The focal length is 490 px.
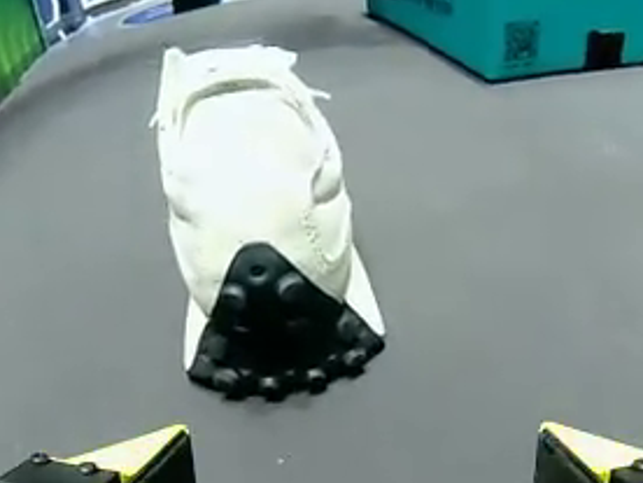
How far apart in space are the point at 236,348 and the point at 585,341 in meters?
0.156

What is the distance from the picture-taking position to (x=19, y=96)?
0.701 m

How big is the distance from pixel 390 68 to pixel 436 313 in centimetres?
35.2

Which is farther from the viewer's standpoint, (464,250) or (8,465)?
(464,250)

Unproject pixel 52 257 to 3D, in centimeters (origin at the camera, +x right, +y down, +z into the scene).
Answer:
(-19.1, 1.0, 31.4)

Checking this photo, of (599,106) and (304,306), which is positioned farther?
(599,106)

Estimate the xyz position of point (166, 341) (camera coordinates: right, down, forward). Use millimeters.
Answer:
(-79, 50, 239)

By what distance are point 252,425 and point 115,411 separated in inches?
2.72

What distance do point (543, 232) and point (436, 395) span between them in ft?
0.426

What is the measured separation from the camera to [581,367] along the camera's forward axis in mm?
192

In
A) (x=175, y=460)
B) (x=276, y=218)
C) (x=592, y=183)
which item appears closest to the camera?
(x=175, y=460)

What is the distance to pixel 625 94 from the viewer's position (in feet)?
1.348

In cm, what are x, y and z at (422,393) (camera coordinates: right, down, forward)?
(4.2, 6.3, 19.7)

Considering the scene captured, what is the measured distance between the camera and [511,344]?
0.686 ft

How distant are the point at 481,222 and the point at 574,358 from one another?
108mm

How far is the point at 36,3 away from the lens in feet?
15.665

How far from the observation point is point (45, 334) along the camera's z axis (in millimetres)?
253

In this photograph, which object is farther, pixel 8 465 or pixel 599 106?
pixel 599 106

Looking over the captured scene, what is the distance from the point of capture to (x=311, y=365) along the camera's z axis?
0.199 meters

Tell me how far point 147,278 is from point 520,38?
39.0 centimetres

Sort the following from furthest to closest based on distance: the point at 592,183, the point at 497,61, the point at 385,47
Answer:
the point at 385,47, the point at 497,61, the point at 592,183

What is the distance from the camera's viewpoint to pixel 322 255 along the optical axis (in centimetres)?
17.7

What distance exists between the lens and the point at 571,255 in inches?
9.78
